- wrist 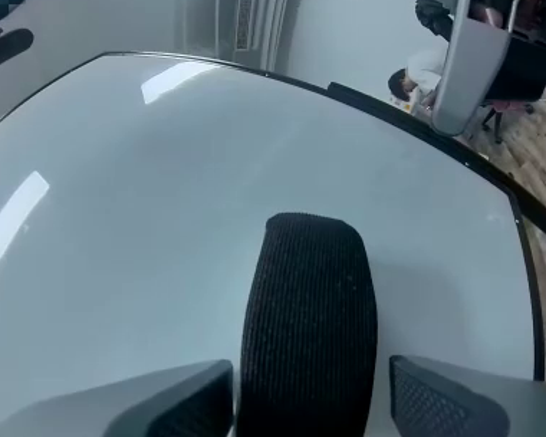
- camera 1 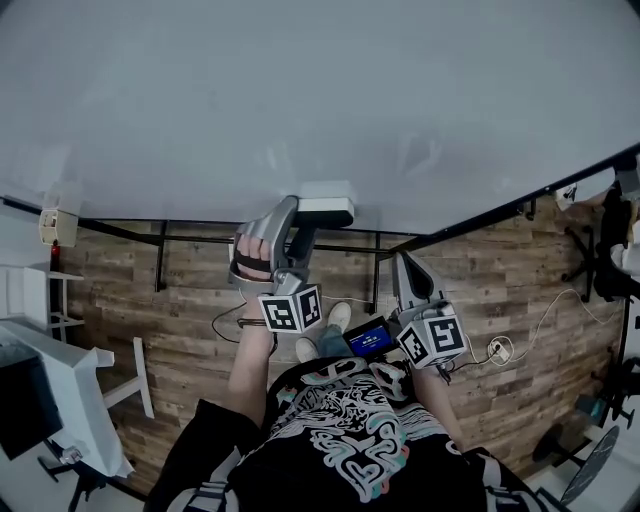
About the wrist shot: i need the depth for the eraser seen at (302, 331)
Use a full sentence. From where the picture was taken, the eraser seen at (302, 331) is about 8.7 cm away.
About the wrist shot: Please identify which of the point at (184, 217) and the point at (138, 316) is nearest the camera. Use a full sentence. When the point at (184, 217) and the point at (138, 316) are compared by distance to the camera, the closer is the point at (138, 316).
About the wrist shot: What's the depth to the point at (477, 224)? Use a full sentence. In camera coordinates, the point at (477, 224) has a depth of 16.0 cm.
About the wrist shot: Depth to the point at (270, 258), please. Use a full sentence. The point at (270, 258) appears at a camera distance of 11.0 cm.
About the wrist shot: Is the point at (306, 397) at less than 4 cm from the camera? no
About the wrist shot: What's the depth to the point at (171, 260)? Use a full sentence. From the look of it, the point at (171, 260) is 12.3 cm from the camera.
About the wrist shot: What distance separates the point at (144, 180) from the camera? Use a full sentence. The point at (144, 180) lies at roughly 16.0 cm from the camera.
